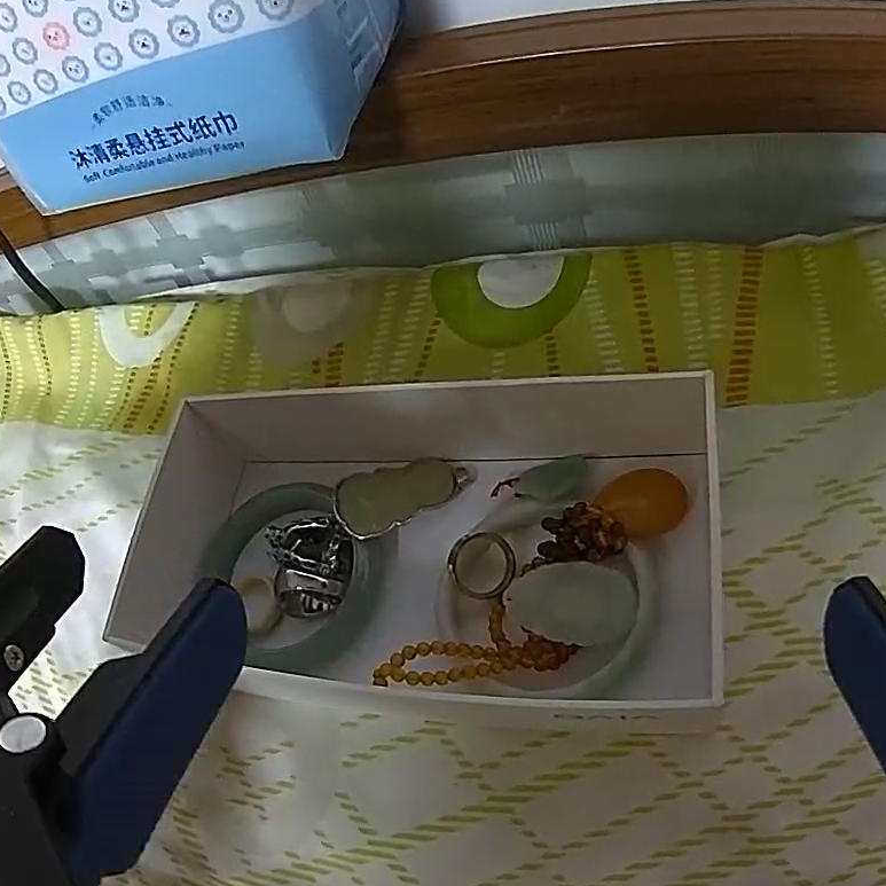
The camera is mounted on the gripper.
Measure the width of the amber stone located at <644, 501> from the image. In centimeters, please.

approx. 2.4 cm

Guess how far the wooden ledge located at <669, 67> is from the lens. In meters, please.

approx. 0.208 m

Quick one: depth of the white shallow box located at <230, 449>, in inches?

approx. 10.1 in

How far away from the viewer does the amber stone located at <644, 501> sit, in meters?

approx. 0.210 m

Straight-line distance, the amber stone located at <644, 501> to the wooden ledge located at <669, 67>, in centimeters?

approx. 13.9 cm

